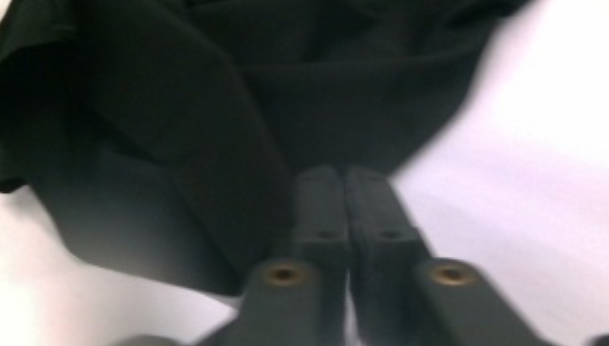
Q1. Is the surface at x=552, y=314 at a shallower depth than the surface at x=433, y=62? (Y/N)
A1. Y.

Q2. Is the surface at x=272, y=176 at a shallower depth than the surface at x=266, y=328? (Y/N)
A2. N.

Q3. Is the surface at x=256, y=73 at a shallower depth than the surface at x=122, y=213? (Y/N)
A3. N.

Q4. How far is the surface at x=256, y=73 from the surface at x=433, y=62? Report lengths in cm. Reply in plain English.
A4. About 8.0 cm, straight-line.

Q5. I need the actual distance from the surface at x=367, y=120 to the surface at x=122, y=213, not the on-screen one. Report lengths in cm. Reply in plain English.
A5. approx 10.6 cm

